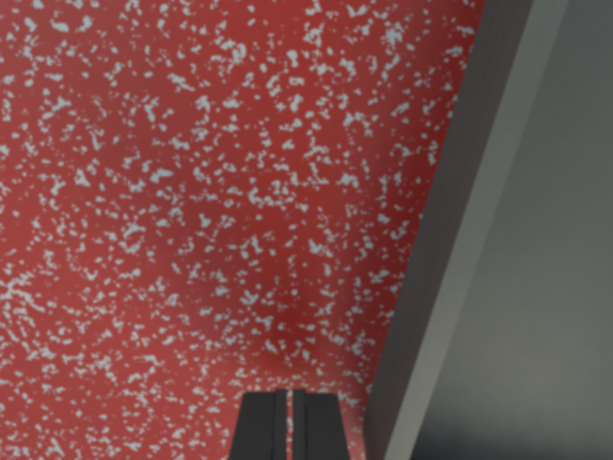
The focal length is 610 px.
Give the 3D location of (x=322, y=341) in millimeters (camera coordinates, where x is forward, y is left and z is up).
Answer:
(120, -3, -21)

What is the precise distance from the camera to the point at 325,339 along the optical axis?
12.0cm

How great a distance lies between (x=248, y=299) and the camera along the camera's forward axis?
0.115 metres

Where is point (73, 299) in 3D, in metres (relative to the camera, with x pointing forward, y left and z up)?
(0.115, 0.044, -0.013)

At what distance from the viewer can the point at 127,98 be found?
0.098 meters

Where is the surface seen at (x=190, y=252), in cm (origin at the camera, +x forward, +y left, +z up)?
(11.1, 2.1, -0.4)

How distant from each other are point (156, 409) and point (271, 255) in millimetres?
44

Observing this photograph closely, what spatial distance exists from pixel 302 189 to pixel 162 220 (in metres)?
0.025

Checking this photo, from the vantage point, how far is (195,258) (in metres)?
0.111

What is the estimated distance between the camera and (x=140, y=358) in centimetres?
12.1

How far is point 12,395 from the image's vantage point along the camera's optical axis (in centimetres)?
12.5

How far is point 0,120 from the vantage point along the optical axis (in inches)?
3.90

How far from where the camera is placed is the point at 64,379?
124 millimetres

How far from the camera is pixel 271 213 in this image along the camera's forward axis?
107 millimetres
